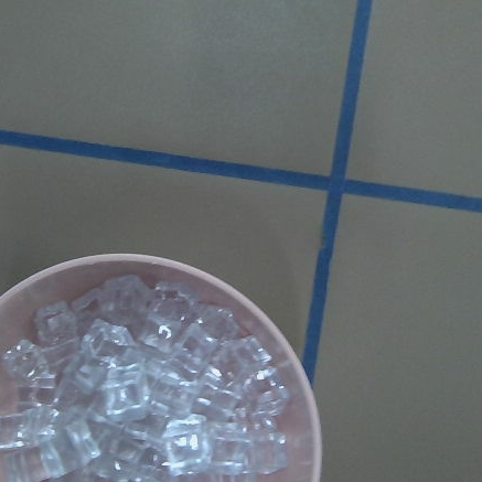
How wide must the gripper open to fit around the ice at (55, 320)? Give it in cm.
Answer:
Around 2.4 cm.
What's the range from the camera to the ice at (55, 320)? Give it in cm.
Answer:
Around 31.1 cm.
